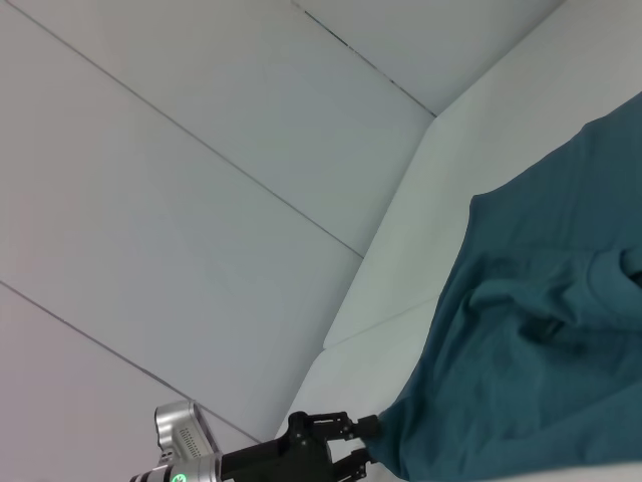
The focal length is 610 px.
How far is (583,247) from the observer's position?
0.517 meters

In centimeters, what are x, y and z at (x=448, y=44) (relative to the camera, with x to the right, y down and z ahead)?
(23.2, -37.9, 116.6)

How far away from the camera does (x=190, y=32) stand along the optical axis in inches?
44.71

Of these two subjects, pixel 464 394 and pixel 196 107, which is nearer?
pixel 464 394

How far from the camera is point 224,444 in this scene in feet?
3.117

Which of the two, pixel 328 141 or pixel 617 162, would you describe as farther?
pixel 328 141

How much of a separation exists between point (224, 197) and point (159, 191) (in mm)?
110

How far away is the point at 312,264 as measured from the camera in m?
1.106

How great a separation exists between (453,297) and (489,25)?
662mm

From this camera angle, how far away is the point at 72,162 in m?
0.990

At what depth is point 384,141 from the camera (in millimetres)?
1250

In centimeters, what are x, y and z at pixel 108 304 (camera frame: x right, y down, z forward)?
(-33.8, 9.4, 94.6)

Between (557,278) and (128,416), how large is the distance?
666 mm

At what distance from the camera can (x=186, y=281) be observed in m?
1.004

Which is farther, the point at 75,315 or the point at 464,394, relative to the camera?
the point at 75,315

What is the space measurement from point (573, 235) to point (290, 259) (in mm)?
621

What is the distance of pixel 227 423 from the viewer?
0.962 m
